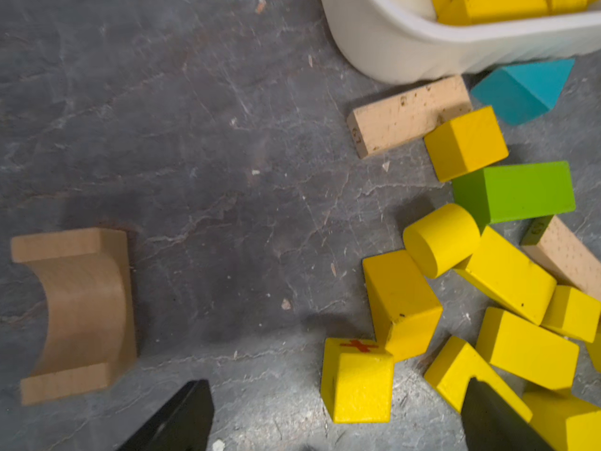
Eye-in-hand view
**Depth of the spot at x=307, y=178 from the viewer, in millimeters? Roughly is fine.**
Approx. 177 mm

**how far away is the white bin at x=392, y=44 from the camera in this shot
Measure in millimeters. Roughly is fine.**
Approx. 143 mm

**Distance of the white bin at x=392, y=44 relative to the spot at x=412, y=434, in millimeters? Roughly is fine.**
Approx. 193 mm

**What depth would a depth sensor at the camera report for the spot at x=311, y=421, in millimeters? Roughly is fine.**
Approx. 167 mm

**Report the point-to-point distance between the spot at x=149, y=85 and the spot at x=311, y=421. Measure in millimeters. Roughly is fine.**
Approx. 183 mm

